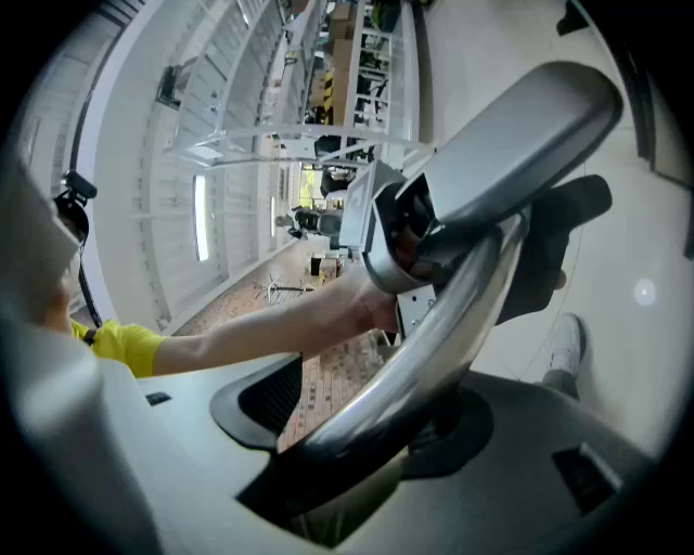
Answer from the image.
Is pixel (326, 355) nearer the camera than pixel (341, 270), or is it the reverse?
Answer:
Pixel (326, 355) is nearer the lens.
